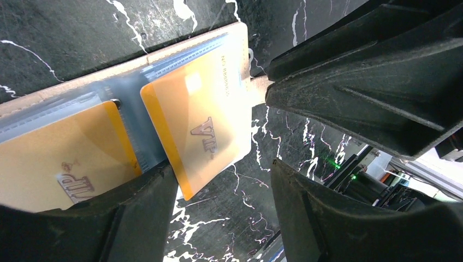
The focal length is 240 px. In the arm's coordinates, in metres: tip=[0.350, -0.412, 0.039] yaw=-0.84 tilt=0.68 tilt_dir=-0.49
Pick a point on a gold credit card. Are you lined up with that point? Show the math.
Gold credit card: at (198, 109)
Going straight down, the gripper lands at: (216, 154)
Gap right in the picture ≈ -0.011 m
Gap up in the picture ≈ 0.038 m
Picture right, in the arm's axes = (cos(yaw), sin(yaw)) = (cos(-0.84), sin(-0.84)) = (0.667, -0.745)
Picture up, in the arm's axes = (-sin(yaw), cos(yaw)) = (0.745, 0.667)
Move = gap right × picture right + gap up × picture up = -0.011 × (0.667, -0.745) + 0.038 × (0.745, 0.667) = (0.021, 0.034) m
Target = tip + move = (0.350, -0.412) + (0.021, 0.034) = (0.371, -0.378) m
Length of the move = √(0.021² + 0.034²) = 0.040 m
Lined up (within 0.02 m)? 0.040 ≥ 0.02, so no
